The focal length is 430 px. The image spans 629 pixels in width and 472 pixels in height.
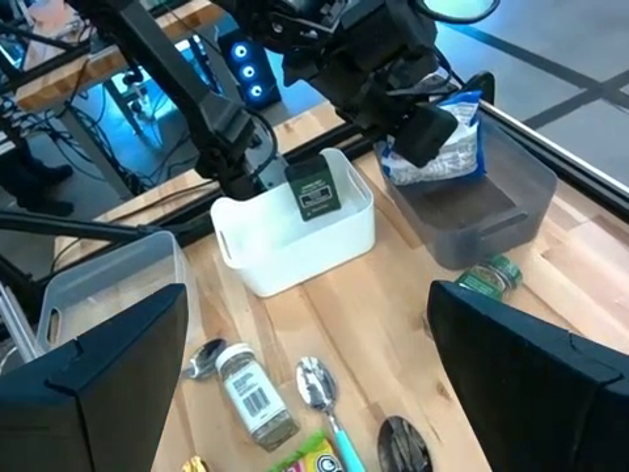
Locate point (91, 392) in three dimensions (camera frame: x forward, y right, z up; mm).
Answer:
(59, -32, -23)

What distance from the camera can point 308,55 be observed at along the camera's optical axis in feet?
1.388

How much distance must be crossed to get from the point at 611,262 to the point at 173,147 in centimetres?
219.1

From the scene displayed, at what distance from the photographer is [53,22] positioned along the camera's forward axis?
161.1 cm

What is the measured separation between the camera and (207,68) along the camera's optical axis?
177.5cm

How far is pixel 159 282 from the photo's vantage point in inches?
24.19

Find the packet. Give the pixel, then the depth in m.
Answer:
(440, 142), 0.449 m

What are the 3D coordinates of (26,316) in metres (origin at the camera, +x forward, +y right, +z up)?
(0.601, -0.431, -0.121)

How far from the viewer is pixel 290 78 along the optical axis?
45.1cm

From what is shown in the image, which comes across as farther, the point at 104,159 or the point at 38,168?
the point at 38,168

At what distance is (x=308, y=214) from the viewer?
1.995ft

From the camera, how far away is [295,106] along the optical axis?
7.706ft

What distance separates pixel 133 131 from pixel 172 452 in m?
2.430

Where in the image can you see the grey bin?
[494, 209]

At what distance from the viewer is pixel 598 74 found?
1922mm

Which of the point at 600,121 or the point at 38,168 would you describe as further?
the point at 38,168

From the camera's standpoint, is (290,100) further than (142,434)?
Yes

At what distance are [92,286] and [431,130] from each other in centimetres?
50.8

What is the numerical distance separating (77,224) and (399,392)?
1.516 ft
